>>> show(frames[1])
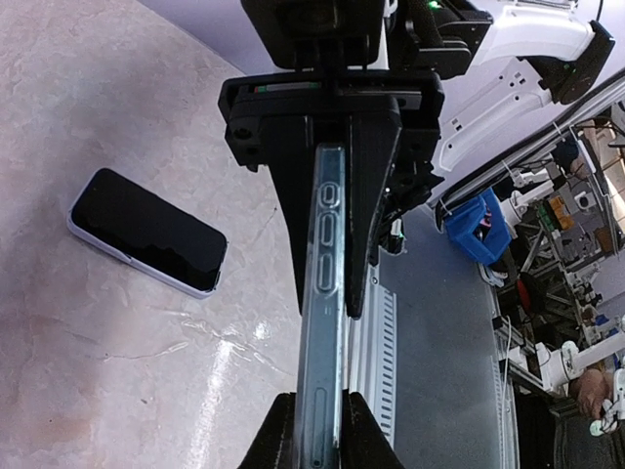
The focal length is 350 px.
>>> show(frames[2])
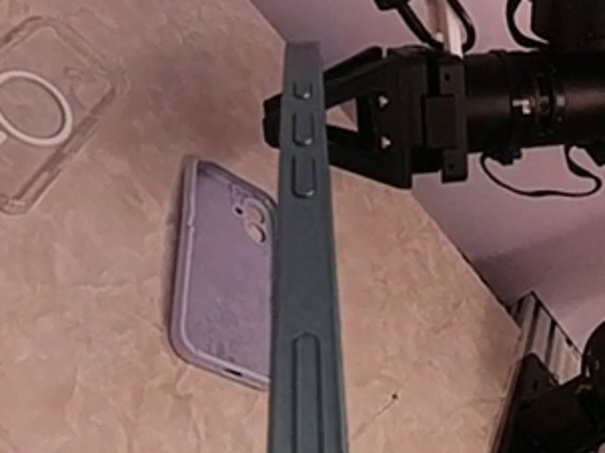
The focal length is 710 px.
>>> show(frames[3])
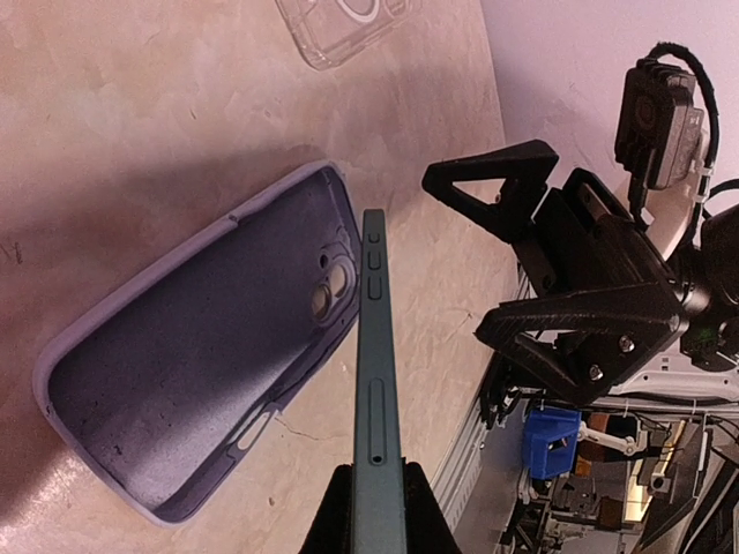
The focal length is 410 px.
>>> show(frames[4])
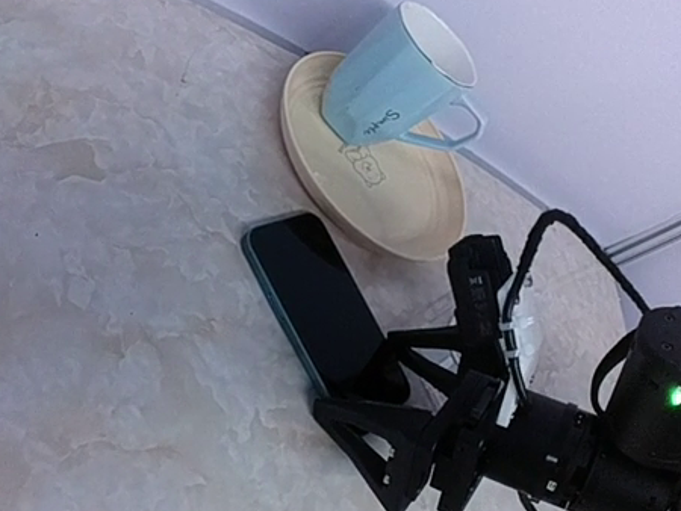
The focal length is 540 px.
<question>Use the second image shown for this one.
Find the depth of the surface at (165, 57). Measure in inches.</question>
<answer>20.2</answer>
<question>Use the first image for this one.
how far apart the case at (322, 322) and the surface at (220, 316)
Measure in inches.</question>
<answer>9.5</answer>
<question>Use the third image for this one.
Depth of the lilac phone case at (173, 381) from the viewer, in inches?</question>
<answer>4.8</answer>
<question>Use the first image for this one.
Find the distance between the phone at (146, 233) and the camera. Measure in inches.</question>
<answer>11.1</answer>
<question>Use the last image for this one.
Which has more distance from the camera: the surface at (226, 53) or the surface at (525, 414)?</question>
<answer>surface at (226, 53)</answer>
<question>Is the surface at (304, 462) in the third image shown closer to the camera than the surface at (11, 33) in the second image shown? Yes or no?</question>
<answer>yes</answer>
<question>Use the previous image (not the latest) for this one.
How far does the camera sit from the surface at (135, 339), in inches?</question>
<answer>4.3</answer>
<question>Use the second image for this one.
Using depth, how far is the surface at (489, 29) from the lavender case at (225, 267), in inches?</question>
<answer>15.8</answer>
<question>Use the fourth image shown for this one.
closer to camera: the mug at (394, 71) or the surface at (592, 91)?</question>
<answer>mug at (394, 71)</answer>
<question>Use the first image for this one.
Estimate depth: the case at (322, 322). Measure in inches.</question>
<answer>3.4</answer>
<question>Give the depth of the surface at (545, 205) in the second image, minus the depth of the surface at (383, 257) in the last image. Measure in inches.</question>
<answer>11.7</answer>
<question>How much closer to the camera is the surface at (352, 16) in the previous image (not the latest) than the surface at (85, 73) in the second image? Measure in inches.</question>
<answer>9.4</answer>
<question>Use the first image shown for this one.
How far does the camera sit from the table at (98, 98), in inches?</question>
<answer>12.4</answer>
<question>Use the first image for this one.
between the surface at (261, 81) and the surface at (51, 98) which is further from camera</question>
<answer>surface at (51, 98)</answer>
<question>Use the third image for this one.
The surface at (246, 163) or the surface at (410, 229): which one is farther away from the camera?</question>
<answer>surface at (410, 229)</answer>
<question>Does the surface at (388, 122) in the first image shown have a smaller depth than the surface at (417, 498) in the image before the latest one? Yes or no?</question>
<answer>no</answer>
